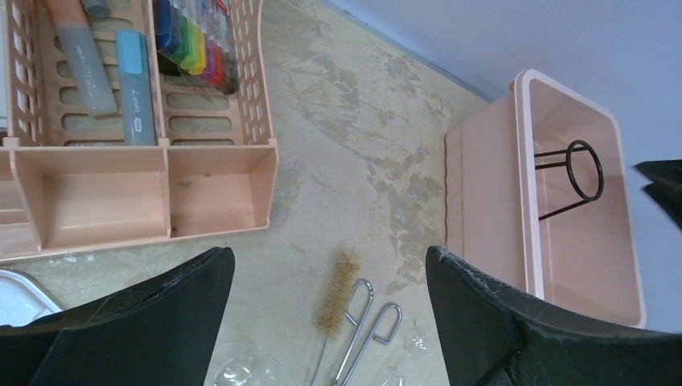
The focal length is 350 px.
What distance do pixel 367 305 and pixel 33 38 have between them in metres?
0.385

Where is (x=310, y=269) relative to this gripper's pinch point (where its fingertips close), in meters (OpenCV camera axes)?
(-0.030, 0.054, 0.222)

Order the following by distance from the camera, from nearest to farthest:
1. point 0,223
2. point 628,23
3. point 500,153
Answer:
1. point 0,223
2. point 500,153
3. point 628,23

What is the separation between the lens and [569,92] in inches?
16.67

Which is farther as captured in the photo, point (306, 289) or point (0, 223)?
point (306, 289)

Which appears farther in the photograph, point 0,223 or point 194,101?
point 194,101

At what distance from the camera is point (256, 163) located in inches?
12.59

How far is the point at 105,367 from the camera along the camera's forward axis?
0.068 m

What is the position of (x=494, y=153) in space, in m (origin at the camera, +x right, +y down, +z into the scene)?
(0.173, -0.050, 0.402)

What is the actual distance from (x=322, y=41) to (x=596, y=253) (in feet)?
1.506

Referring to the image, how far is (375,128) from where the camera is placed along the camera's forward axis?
449 millimetres

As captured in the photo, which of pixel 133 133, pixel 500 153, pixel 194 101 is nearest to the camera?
pixel 133 133

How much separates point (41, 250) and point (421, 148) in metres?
0.414

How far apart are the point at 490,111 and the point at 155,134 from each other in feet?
1.199

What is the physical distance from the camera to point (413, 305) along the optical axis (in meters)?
0.427

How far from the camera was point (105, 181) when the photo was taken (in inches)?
10.69

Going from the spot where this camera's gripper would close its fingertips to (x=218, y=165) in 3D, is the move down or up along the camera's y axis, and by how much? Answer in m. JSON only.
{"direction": "up", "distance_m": 0.053}

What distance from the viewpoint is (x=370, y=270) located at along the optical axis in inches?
16.00

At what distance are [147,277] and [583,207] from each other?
545mm

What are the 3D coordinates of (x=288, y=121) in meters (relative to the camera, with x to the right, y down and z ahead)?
(-0.065, -0.084, 0.389)

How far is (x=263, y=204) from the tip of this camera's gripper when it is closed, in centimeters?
18.4

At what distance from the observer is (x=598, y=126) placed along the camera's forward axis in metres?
0.477

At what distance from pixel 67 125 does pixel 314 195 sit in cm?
23.0

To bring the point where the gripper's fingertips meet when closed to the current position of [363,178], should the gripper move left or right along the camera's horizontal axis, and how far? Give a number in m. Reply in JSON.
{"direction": "right", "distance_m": 0.029}

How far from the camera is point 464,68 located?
546mm

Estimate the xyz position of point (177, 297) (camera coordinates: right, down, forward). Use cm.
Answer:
(-4.8, 2.8, 9.7)

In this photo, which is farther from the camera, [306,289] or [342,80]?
[342,80]
